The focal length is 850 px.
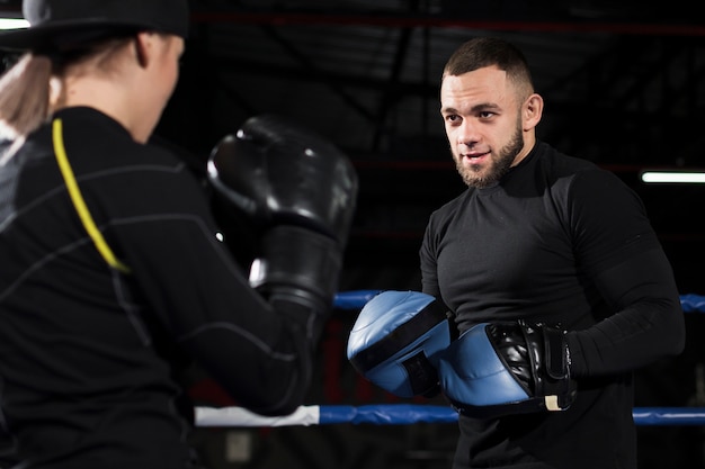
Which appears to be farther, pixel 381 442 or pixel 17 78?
pixel 381 442

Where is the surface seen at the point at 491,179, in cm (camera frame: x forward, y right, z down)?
(184, 30, -12)

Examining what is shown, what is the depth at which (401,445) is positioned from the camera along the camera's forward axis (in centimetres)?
960

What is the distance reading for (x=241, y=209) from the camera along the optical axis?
1046 millimetres

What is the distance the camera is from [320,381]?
31.4 feet

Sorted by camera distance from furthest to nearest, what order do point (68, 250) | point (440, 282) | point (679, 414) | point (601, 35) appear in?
point (601, 35) → point (679, 414) → point (440, 282) → point (68, 250)

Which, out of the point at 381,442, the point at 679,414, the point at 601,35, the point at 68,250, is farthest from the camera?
the point at 381,442

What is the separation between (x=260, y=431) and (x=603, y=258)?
8.56m

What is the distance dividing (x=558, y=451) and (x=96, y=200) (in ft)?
3.48

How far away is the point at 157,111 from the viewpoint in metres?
1.02

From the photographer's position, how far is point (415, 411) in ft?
8.87

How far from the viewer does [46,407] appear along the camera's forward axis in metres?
0.91

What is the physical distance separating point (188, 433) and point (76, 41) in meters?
0.47

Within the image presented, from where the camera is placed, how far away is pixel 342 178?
108 cm

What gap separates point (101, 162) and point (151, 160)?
51 millimetres

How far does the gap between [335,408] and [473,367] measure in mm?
1151

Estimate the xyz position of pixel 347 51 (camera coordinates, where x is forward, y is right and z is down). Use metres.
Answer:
(7.48, -0.04, -1.62)

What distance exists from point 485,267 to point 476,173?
22 centimetres

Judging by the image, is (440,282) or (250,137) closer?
(250,137)

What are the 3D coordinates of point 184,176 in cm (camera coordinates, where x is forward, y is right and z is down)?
(92, -18, -6)

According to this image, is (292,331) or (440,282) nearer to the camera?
(292,331)

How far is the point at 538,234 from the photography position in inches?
66.1

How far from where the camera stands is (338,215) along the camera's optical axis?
1058 millimetres
